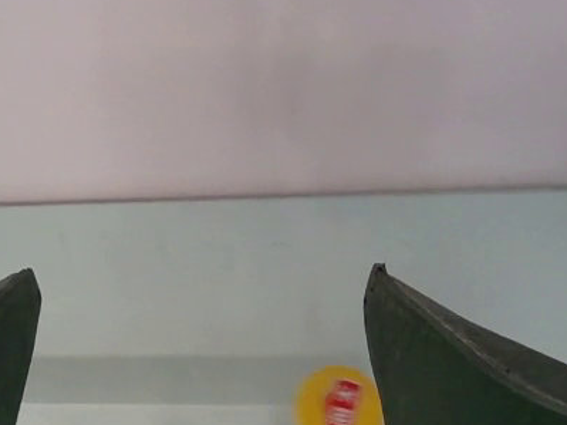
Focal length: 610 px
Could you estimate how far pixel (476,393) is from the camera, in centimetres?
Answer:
9.4
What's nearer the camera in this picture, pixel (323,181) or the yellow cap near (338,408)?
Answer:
yellow cap near (338,408)
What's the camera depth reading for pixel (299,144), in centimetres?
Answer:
48.3
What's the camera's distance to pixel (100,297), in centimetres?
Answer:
46.8
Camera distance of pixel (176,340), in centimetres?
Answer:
44.7
